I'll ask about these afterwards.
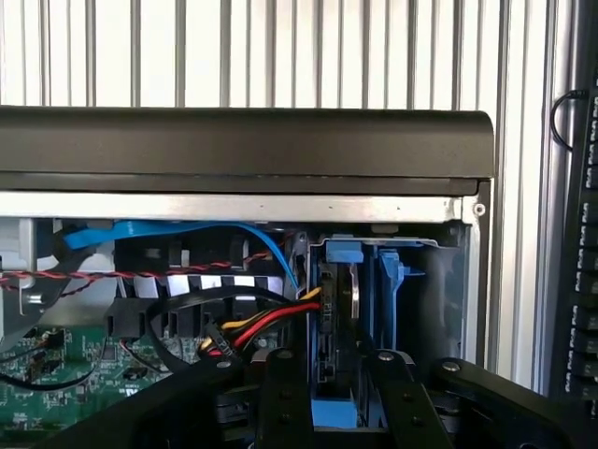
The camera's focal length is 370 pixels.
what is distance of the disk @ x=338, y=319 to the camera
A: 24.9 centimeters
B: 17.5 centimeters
B
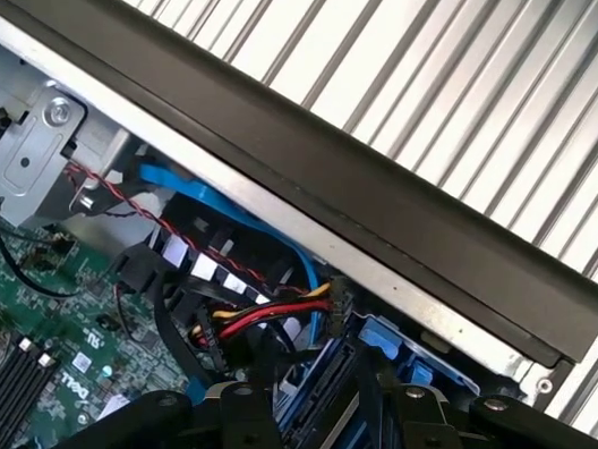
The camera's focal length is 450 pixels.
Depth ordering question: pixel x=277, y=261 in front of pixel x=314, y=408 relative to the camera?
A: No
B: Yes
A
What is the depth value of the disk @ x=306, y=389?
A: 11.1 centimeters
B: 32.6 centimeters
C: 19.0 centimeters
C
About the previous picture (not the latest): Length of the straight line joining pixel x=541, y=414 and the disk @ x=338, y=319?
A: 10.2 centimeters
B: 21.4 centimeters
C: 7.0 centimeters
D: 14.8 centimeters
A
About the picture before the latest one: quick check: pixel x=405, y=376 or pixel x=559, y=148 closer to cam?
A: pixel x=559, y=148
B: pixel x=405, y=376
B
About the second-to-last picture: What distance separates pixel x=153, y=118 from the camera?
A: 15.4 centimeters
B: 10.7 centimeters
A
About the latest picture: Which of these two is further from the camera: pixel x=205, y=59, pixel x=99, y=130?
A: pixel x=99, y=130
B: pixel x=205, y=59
A
